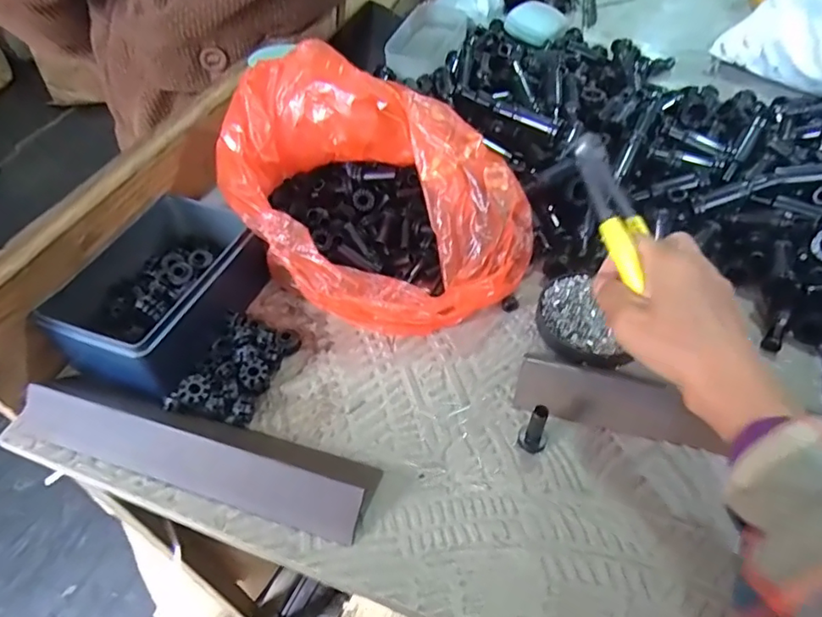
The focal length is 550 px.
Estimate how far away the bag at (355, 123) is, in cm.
42.5
